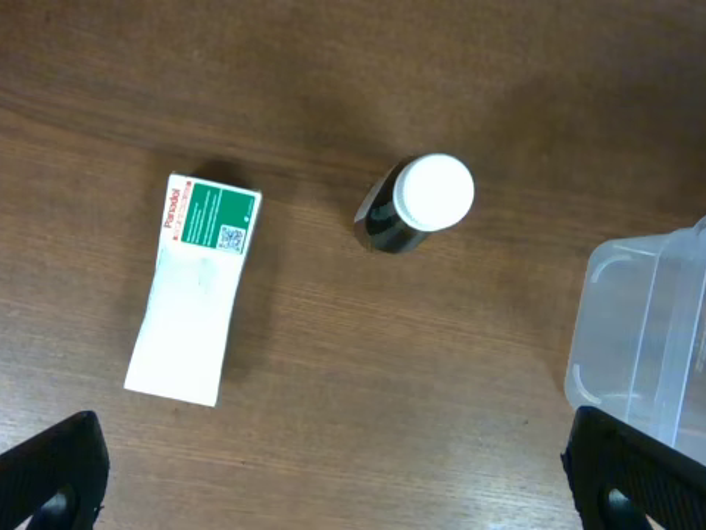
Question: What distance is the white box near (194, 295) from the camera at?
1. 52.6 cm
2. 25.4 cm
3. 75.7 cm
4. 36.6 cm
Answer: 2

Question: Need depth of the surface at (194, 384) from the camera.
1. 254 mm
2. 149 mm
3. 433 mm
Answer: 1

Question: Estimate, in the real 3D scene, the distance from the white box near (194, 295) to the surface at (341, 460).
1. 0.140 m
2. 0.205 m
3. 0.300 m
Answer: 1

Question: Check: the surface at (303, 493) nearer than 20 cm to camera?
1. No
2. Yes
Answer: 1

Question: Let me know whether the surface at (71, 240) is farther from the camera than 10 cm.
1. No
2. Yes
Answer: 2

